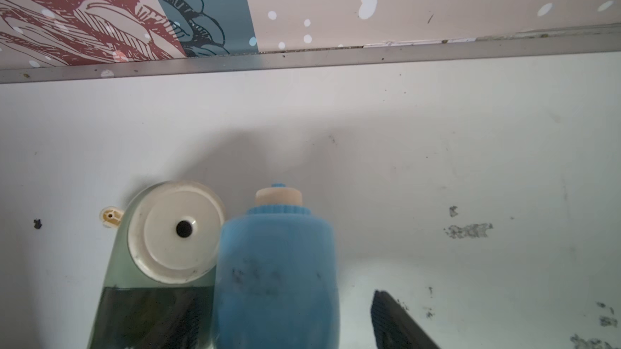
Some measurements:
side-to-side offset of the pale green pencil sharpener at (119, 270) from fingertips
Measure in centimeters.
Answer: 7.9 cm left
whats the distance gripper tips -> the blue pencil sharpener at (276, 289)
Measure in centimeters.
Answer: 1.0 cm
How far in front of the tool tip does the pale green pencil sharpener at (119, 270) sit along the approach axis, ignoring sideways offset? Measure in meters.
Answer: 0.016 m
